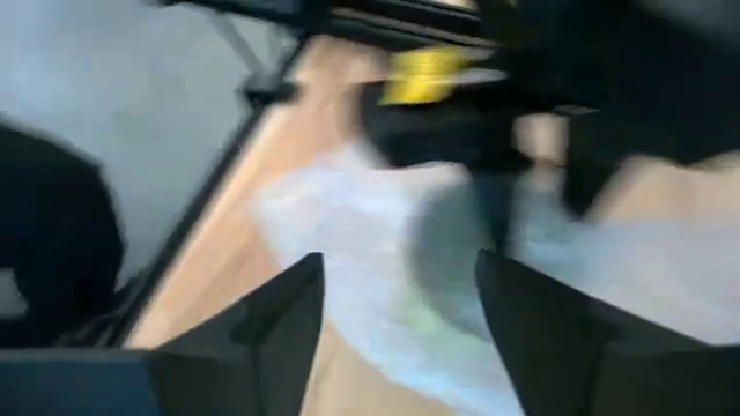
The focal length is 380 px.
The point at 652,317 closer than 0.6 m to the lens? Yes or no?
Yes
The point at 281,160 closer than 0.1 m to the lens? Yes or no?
No
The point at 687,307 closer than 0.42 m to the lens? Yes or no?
Yes
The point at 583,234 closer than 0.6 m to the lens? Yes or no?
Yes
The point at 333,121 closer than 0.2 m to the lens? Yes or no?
No
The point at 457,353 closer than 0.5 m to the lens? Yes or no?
Yes
